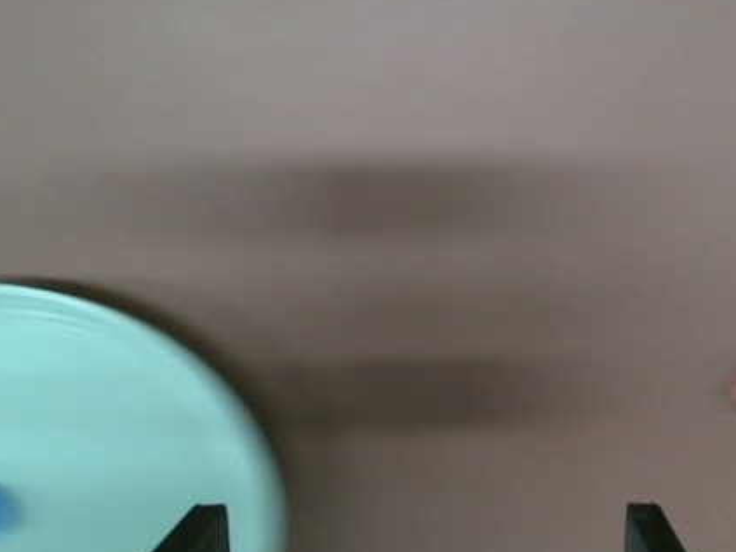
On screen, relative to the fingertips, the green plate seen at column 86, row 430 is higher.
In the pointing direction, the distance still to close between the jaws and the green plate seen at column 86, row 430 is 11.0 cm.
